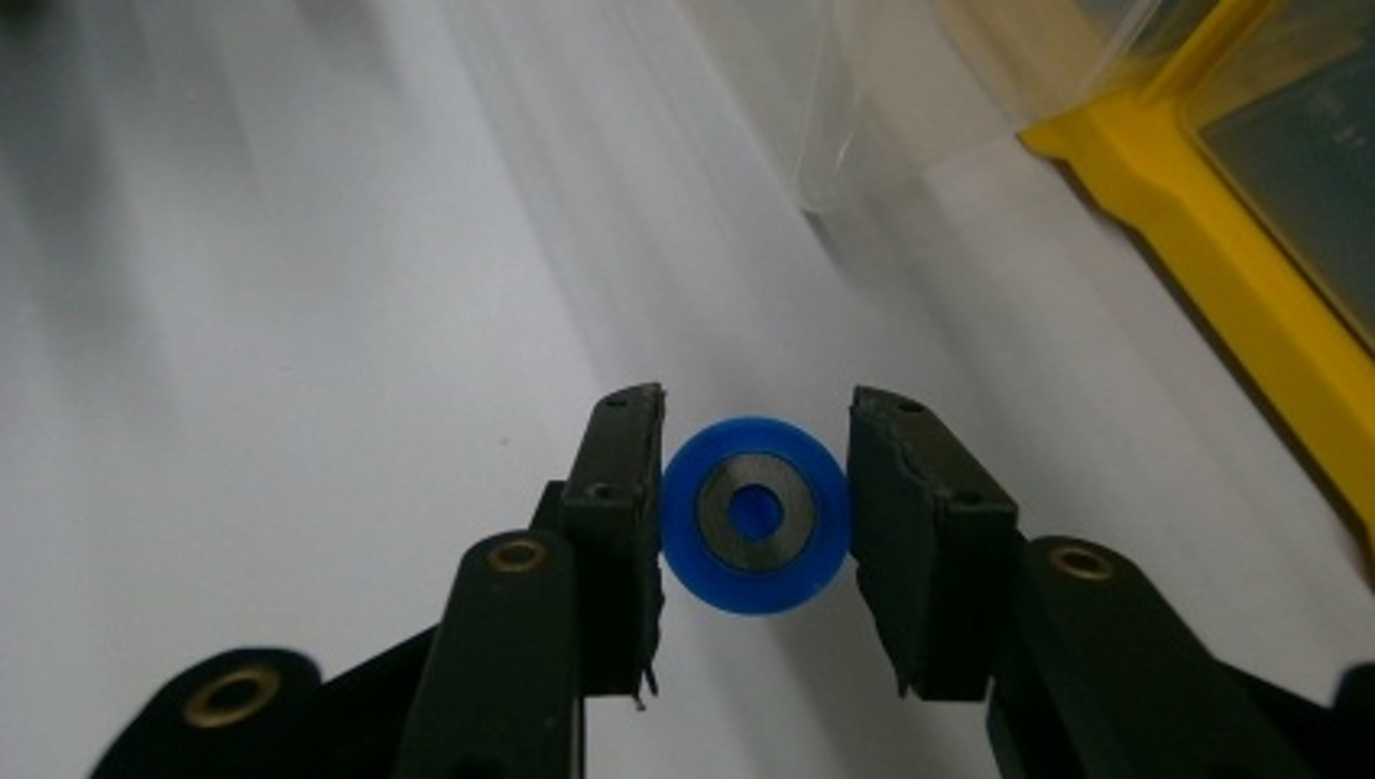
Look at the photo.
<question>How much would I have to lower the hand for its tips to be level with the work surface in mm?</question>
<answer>46 millimetres</answer>
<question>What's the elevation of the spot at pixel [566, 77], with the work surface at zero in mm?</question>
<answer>0 millimetres</answer>
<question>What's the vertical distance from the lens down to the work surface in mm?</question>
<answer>154 millimetres</answer>
